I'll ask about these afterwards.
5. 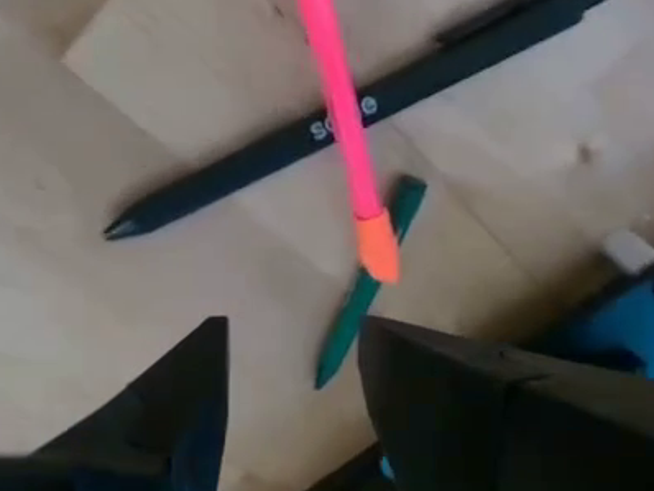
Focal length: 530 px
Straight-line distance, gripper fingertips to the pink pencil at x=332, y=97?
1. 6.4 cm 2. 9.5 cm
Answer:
1. 6.4 cm
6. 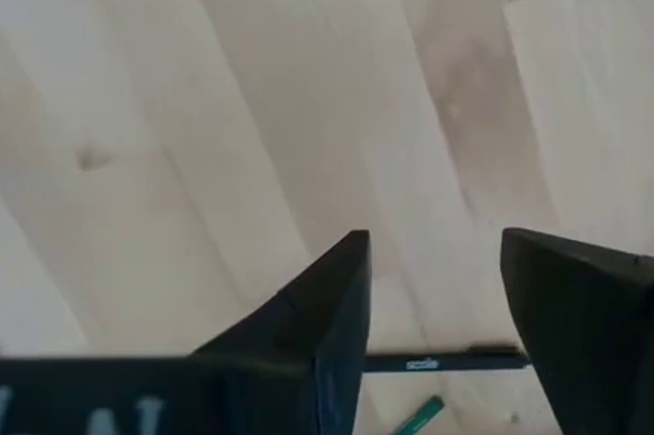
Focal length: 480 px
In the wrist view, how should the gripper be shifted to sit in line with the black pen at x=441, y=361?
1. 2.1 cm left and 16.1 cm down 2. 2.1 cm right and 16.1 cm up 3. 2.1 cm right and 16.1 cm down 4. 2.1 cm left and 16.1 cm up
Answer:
3. 2.1 cm right and 16.1 cm down
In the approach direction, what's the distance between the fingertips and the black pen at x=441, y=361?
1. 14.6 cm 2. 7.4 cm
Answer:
1. 14.6 cm
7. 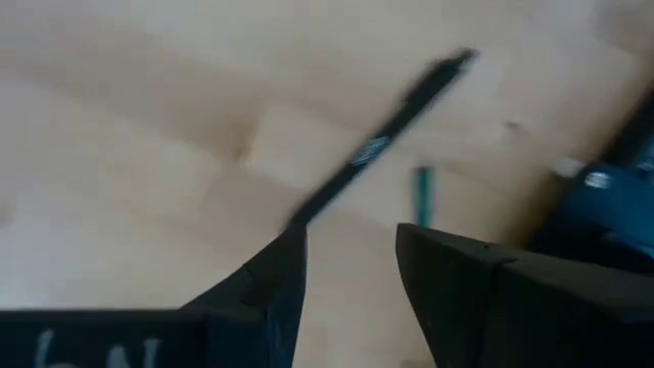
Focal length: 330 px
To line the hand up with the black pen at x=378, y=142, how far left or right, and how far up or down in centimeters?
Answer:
1.8 cm right and 1.1 cm up
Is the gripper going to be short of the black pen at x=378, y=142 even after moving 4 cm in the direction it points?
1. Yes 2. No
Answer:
1. Yes
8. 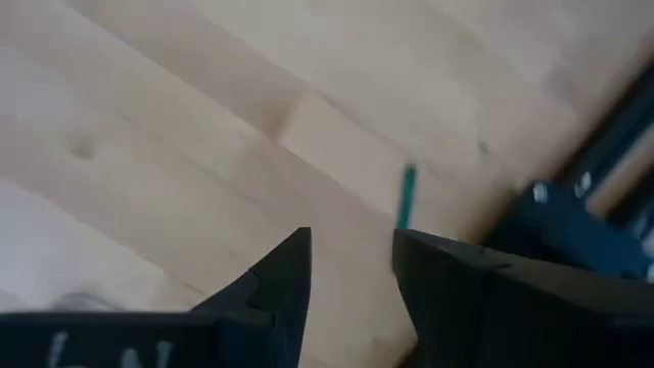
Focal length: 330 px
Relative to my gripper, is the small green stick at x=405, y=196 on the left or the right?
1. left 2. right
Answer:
2. right
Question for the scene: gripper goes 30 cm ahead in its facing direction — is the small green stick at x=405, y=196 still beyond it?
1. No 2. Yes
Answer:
1. No
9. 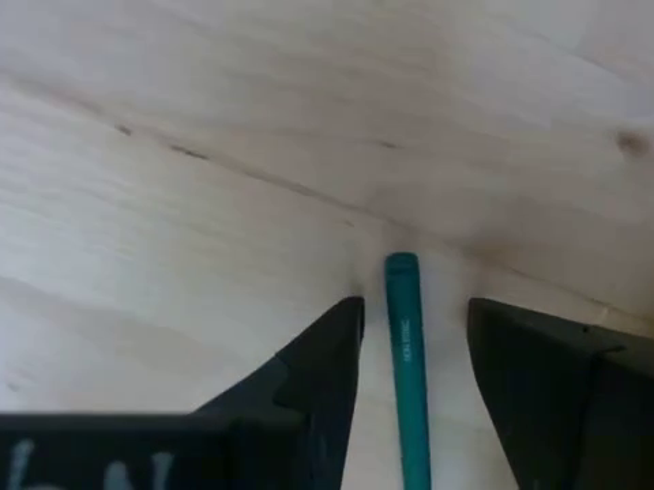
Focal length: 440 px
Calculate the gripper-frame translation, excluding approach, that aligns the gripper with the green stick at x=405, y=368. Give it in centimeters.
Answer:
0.4 cm left and 1.2 cm down
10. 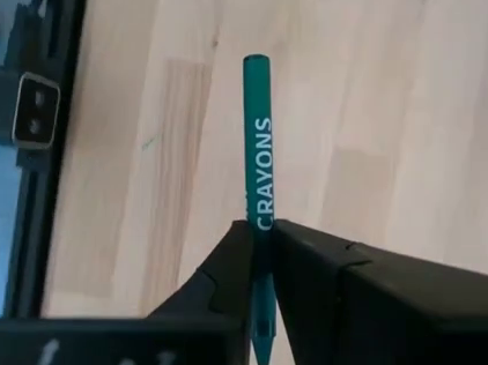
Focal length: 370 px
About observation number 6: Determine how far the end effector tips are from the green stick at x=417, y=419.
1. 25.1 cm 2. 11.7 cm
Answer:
1. 25.1 cm
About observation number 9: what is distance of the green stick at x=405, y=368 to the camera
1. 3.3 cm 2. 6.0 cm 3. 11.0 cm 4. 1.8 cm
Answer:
3. 11.0 cm
